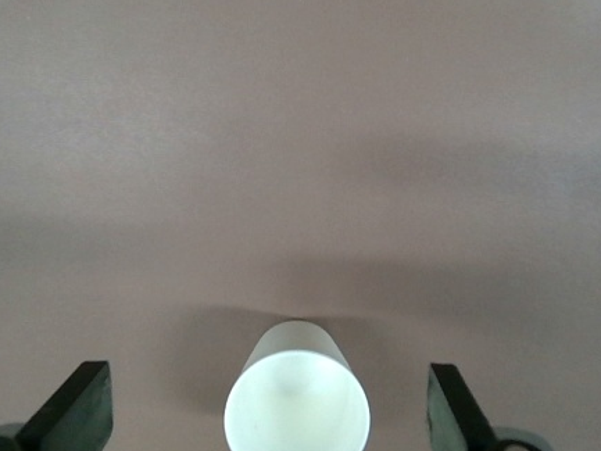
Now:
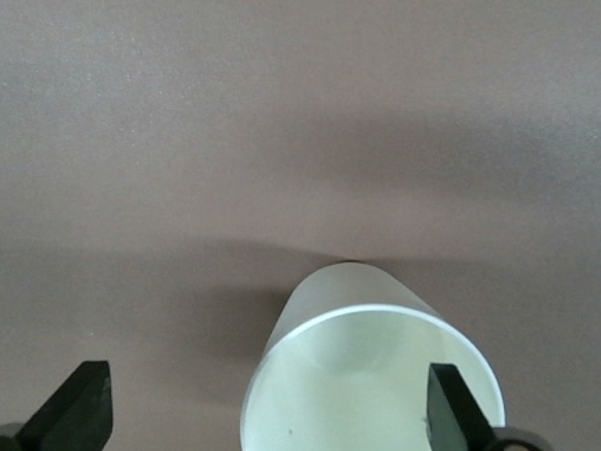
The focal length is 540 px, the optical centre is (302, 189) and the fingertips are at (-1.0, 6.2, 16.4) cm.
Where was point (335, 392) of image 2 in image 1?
[286, 406]
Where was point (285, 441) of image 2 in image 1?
[252, 433]
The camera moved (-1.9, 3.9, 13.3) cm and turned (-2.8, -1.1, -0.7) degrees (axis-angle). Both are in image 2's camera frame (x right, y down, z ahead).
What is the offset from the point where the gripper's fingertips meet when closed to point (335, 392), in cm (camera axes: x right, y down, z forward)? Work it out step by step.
Same point in image 1: (286, 406)
Lens distortion: small
Corrected for the turn = (286, 406) rotated by (2.8, 1.1, 0.7) degrees = (294, 376)
Parallax in x = 294 - 335 = -41 px
Pixels from centre = 294 - 302 = -8 px
Depth = (focal length * move right - pixels from centre * move ahead) / parallax = (540 * (-1.9) - (-8) * 13.3) / (-41) = (-1026 - (-106.4)) / (-41) = -919.6 / (-41) = 22.4 cm
Right of the camera = (x - centre x) * depth / focal length = (335 - 302) * 22.4 / 540 = 1.4 cm
Down from the camera = (y - centre y) * depth / focal length = (392 - 189) * 22.4 / 540 = 8.4 cm
Offset = (right, down, depth) - fingertips = (1.4, 8.4, 22.4) - (-1.0, 6.2, 16.4) = (2.4, 2.2, 6.0) cm
If I closed now, would that point be between the fingertips? no
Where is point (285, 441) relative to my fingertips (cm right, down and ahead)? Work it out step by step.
Same point in image 1: (252, 433)
Lens distortion: small
Corrected for the turn = (252, 433) rotated by (2.8, 1.1, 0.7) degrees = (261, 401)
Parallax in y = 401 - 441 = -40 px
Pixels from centre = 401 - 189 = 212 px
Depth = (focal length * move down - pixels from centre * move ahead) / parallax = (540 * 3.9 - 212 * 13.3) / (-40) = (2106 - 2819.6) / (-40) = -713.6 / (-40) = 17.8 cm
Right of the camera = (x - centre x) * depth / focal length = (285 - 302) * 17.8 / 540 = -0.6 cm
Down from the camera = (y - centre y) * depth / focal length = (441 - 189) * 17.8 / 540 = 8.3 cm
Offset = (right, down, depth) - fingertips = (-0.6, 8.3, 17.8) - (-1.0, 6.2, 16.4) = (0.4, 2.1, 1.4) cm
If I closed now, would that point be between the fingertips? no
